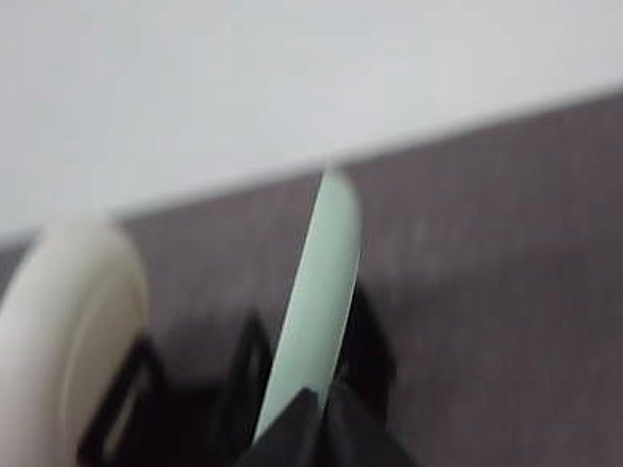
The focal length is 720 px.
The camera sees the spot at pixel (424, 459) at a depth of 16.8 in.
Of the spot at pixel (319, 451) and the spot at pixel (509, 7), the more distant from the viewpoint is the spot at pixel (509, 7).
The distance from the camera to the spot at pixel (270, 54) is 29.5 in.
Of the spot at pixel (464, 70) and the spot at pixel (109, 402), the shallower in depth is the spot at pixel (109, 402).
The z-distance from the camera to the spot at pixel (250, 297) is 25.1 in.
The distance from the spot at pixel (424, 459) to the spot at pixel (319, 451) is 13.3 in.
